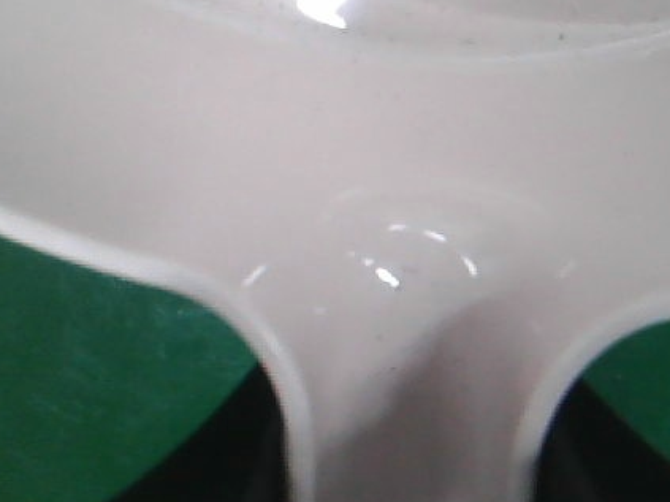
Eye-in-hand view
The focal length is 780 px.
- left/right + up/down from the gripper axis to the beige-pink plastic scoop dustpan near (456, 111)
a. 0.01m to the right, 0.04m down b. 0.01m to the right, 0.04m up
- b
